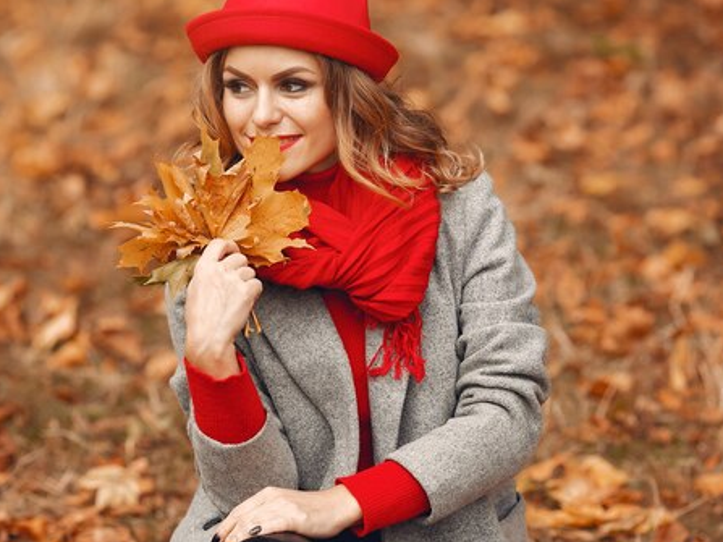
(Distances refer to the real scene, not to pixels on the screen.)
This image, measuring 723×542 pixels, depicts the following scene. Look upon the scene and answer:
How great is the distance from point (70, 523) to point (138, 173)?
2628 mm

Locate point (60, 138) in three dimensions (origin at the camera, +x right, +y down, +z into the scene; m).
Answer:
(-1.53, -0.67, 5.81)

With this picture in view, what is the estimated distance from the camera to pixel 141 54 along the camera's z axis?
6.38m

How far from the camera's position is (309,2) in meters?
2.22

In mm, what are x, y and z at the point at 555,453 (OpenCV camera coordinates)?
(601, 566, 3560)

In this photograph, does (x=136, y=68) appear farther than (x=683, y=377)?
Yes

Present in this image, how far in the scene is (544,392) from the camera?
233cm

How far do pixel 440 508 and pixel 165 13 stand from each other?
16.7 ft

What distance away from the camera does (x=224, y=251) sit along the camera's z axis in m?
2.10

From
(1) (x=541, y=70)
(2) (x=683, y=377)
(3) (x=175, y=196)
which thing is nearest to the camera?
(3) (x=175, y=196)

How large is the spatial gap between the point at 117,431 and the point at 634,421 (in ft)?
5.49

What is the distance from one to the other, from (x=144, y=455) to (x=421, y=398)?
159 cm

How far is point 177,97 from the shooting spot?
5.98 meters

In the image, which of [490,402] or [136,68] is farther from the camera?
[136,68]

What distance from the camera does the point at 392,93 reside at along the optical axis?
2.45 metres

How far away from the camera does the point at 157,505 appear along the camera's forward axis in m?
3.36

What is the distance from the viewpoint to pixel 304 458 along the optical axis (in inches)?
92.0

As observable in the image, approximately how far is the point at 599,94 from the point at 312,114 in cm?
376

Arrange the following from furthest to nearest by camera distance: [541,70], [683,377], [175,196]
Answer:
[541,70], [683,377], [175,196]

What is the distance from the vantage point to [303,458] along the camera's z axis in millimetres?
2336

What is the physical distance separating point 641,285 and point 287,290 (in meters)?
2.48

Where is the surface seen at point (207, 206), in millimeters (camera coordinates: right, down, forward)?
(-284, -120, 2118)

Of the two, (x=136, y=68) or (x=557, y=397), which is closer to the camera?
(x=557, y=397)
